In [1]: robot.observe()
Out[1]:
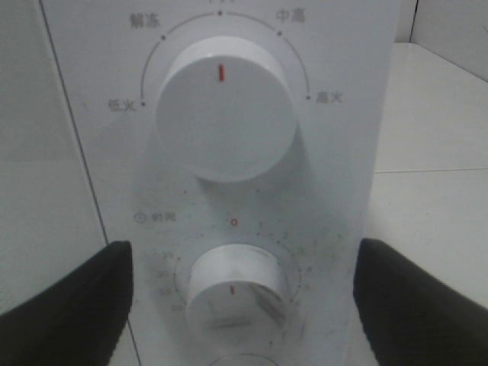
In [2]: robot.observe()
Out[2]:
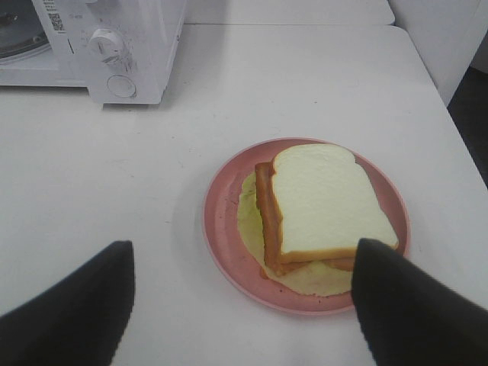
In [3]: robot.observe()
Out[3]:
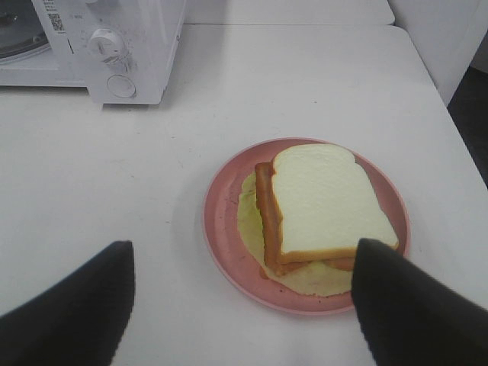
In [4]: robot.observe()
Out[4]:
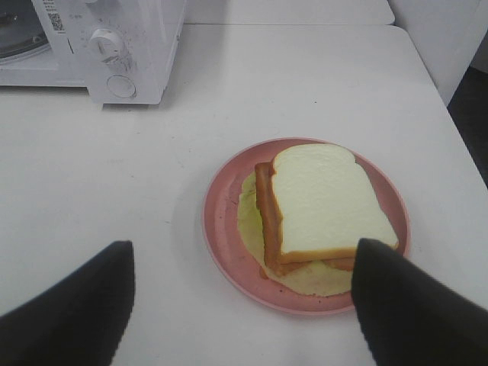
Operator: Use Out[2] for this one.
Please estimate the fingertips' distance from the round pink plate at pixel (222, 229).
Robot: Approximately 0.276 metres.
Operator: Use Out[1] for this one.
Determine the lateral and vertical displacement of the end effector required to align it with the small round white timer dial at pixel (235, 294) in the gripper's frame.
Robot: Correction is 0.003 metres left and 0.013 metres down.
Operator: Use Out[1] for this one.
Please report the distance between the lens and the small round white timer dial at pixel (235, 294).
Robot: The small round white timer dial at pixel (235, 294) sits about 0.128 metres away.
